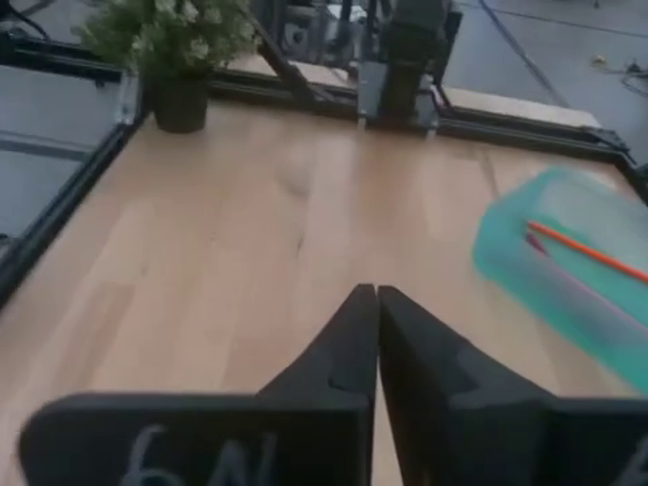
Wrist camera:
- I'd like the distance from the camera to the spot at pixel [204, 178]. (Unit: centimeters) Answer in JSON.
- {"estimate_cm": 52.7}
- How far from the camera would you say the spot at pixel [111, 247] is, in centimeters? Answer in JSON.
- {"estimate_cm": 42.7}
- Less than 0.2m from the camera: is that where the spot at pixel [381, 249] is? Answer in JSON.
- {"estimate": false}
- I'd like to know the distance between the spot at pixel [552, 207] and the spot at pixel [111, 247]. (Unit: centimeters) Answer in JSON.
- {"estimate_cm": 51.0}
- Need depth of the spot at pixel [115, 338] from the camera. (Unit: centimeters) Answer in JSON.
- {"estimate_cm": 35.5}
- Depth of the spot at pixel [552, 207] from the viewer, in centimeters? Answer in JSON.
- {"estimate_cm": 54.5}
